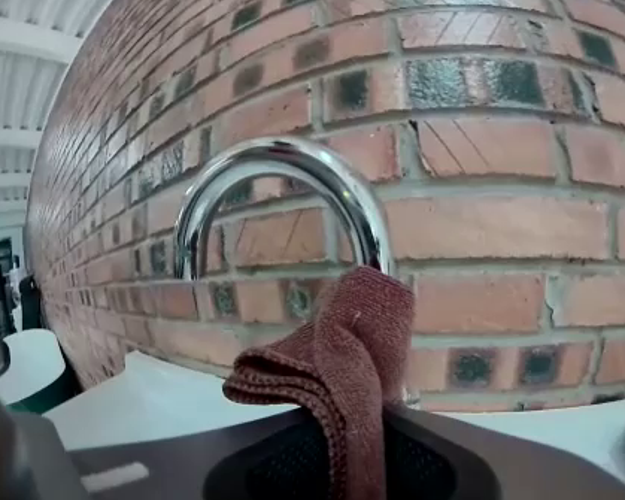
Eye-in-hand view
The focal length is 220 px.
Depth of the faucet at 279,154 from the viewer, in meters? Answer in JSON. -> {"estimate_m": 0.114}
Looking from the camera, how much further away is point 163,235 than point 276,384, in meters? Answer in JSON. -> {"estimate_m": 0.226}
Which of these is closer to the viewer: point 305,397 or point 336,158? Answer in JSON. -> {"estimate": "point 305,397"}
